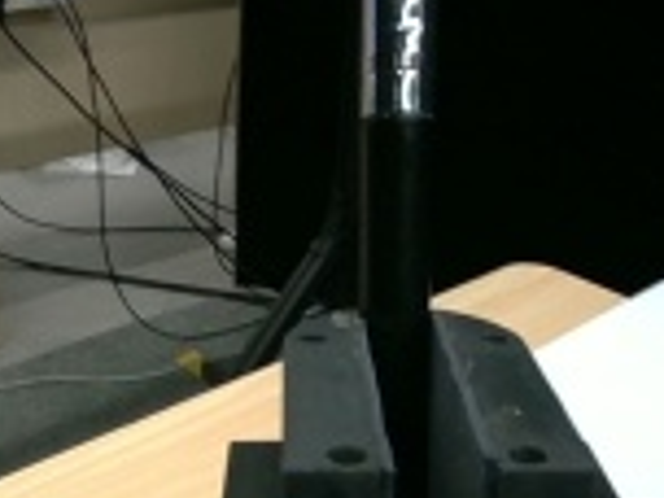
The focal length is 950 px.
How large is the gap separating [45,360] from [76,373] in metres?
0.073

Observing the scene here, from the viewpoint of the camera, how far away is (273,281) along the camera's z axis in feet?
5.264

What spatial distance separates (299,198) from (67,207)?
3.108 ft

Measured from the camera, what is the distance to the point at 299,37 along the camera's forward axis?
4.526ft

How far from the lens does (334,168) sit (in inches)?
57.75

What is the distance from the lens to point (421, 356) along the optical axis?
0.305ft

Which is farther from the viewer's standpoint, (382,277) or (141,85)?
(141,85)

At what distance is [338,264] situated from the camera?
152.1 centimetres

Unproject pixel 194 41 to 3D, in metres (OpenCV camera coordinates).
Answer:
(-0.251, -0.374, 1.754)

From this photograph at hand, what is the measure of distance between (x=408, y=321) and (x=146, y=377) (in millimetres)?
1594

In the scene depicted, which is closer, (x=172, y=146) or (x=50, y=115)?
(x=50, y=115)

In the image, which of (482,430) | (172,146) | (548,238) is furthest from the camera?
(172,146)

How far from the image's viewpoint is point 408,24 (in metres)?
0.091

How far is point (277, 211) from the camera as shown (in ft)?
5.029

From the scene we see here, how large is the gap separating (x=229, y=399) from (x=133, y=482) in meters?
0.079

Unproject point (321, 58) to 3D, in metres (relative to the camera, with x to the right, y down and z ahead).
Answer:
(-0.017, -0.270, 1.386)

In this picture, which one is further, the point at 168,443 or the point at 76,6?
the point at 76,6

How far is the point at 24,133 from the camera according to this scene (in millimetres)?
1619

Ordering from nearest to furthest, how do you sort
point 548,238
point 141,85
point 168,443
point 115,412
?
point 168,443, point 548,238, point 115,412, point 141,85

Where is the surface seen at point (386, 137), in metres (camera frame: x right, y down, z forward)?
(0.005, -0.010, 0.091)

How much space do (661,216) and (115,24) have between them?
3.278 feet

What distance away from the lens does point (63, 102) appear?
64.39 inches

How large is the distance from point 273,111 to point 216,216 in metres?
0.543
